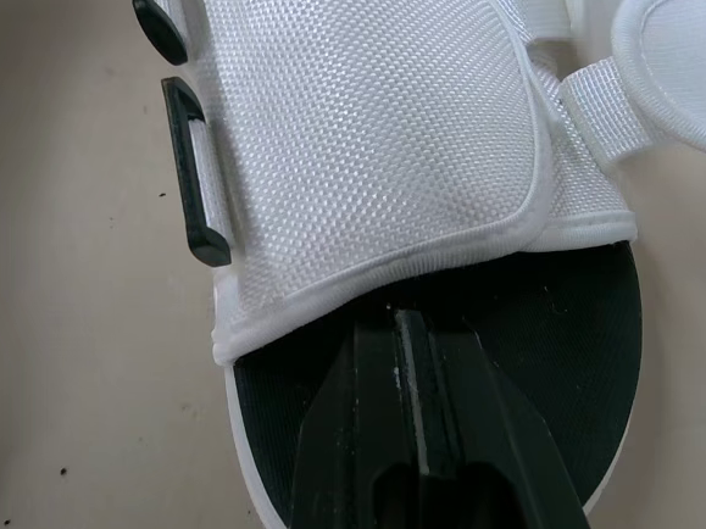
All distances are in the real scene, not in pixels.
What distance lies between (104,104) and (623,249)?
0.617 feet

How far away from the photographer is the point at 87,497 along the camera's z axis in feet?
0.372

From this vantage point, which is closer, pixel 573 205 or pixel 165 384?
pixel 573 205

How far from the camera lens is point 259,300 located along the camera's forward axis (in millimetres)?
87

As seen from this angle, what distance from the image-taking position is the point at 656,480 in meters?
0.115

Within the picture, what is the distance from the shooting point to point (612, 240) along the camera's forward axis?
10.9 centimetres

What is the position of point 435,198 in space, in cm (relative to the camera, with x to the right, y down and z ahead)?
(1.5, -1.2, 8.6)

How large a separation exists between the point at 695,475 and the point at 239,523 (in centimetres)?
11.3

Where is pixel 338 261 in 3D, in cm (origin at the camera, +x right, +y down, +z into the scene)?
(-0.3, 0.0, 8.3)

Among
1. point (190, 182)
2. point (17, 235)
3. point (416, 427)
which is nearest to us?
point (416, 427)

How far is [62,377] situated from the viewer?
0.129m

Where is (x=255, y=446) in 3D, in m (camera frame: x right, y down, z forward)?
(-0.019, 0.035, 0.091)

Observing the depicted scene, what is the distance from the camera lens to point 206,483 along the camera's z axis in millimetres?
114

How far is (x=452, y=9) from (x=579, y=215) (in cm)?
5.3

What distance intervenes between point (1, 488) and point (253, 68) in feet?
0.379

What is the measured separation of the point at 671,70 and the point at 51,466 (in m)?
0.170

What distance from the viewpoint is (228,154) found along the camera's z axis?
0.316 ft

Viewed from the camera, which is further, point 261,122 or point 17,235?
point 17,235

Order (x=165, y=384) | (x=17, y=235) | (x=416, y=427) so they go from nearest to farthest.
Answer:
(x=416, y=427) → (x=165, y=384) → (x=17, y=235)

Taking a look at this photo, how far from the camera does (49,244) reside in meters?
0.152

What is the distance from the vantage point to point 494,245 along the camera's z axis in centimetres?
8.8

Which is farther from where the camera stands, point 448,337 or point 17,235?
point 17,235

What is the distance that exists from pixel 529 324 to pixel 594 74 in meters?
0.060
